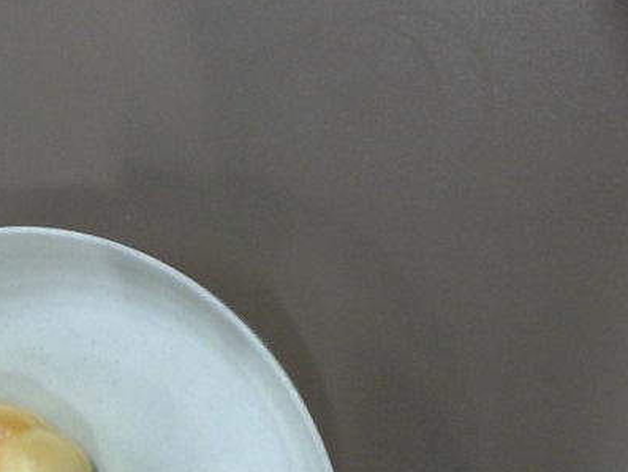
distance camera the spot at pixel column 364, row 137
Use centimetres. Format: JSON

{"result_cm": 23.5}

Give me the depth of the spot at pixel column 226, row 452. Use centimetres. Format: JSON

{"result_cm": 24.3}

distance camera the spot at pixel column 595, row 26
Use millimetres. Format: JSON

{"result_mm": 219}

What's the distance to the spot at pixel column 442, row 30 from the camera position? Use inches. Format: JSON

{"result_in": 9.0}

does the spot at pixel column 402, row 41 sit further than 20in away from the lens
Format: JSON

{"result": false}

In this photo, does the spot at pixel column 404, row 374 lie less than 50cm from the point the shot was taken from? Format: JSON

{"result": true}

